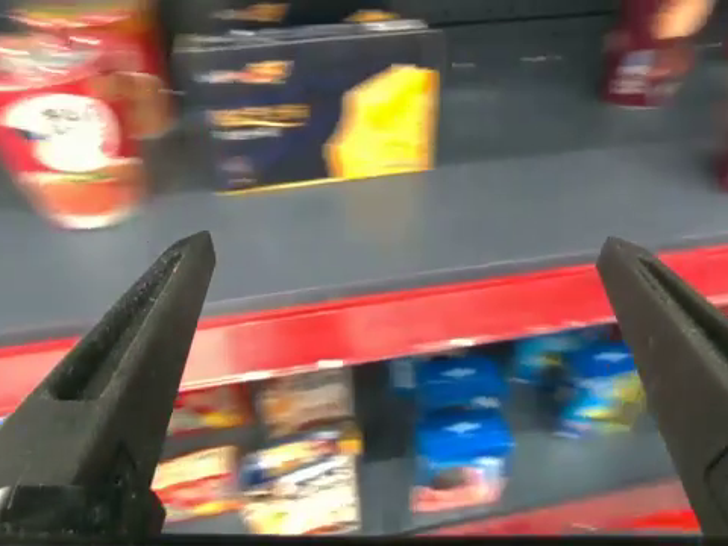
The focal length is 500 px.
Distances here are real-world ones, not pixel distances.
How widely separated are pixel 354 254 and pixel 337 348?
0.199 feet

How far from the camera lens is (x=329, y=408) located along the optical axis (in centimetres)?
62.3

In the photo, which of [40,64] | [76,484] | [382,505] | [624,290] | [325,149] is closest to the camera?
[76,484]

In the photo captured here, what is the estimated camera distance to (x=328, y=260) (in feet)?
1.018

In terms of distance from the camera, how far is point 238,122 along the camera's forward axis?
0.326 m

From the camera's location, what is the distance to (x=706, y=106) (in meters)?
0.482

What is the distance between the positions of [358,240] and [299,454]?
25.9 centimetres

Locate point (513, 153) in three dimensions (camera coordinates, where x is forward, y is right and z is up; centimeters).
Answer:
(41.1, 12.3, 9.8)

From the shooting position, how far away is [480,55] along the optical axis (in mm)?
510

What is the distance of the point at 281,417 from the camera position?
2.019 ft

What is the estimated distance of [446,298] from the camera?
0.971 feet

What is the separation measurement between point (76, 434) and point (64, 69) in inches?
10.56

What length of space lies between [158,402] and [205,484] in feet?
1.670

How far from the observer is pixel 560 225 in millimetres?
340

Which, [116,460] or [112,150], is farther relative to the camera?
[112,150]

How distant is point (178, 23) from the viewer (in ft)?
1.422

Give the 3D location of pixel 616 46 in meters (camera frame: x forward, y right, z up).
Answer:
(0.452, 0.229, 0.205)

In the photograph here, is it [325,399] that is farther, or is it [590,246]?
[325,399]

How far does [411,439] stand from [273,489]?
239mm

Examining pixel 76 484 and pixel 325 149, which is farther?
pixel 325 149

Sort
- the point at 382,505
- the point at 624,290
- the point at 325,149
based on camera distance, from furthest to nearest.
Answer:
the point at 382,505 → the point at 325,149 → the point at 624,290

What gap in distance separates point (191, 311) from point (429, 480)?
498 millimetres

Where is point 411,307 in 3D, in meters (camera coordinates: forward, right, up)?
(0.293, 0.028, -0.020)
